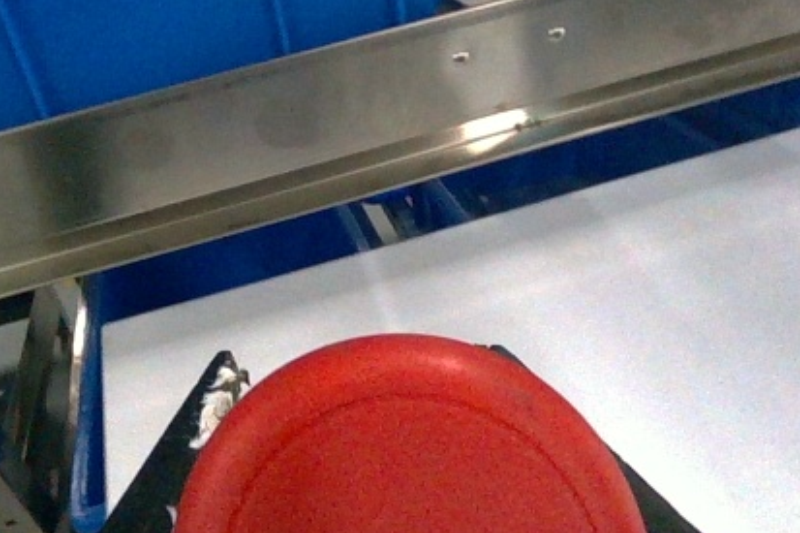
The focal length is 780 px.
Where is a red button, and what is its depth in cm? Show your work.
Pixel: (401, 491)
Endpoints: (184, 491), (628, 491)
Size in pixels = 628 - 184 = 444 px
Physical size ≈ 3.7 cm
Distance = focal length · physical size / size in pixels = 780 · 3.7 / 444 = 6.5 cm
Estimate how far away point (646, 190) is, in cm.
55.3
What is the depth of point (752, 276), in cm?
47.8
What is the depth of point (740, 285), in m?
0.47
